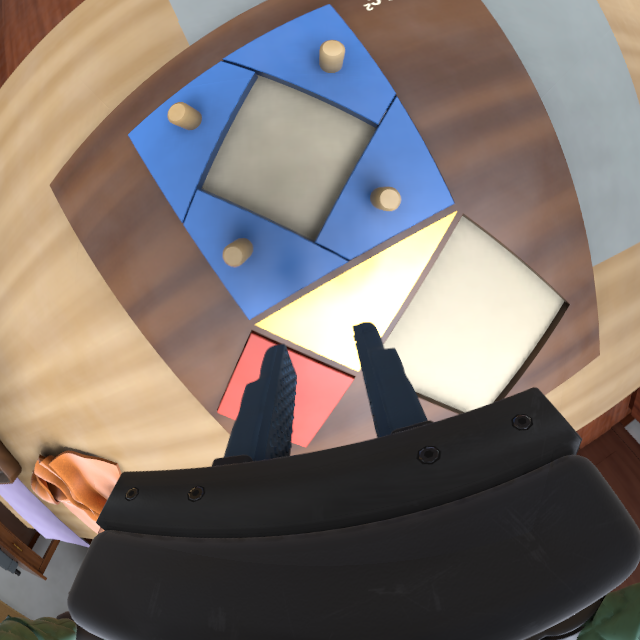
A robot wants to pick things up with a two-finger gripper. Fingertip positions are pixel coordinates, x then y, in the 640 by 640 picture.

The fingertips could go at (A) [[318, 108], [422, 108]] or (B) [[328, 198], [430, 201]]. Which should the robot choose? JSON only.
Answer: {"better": "B", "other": "misses"}

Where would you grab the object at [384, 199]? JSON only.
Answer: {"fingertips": [[379, 228], [383, 168]]}

